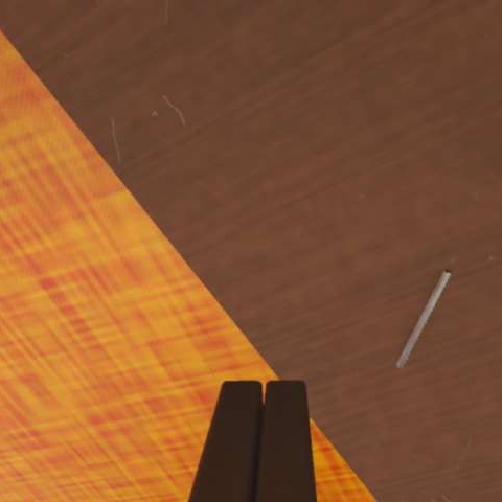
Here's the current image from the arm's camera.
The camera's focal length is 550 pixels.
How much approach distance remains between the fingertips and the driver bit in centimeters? About 9.7 centimeters
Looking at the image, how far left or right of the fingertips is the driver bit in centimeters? Right 6.0 centimeters
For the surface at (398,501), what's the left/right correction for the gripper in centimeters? Right 6.2 centimeters
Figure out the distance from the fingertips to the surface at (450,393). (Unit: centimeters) About 15.7 centimeters
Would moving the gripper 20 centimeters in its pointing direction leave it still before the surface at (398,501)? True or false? False
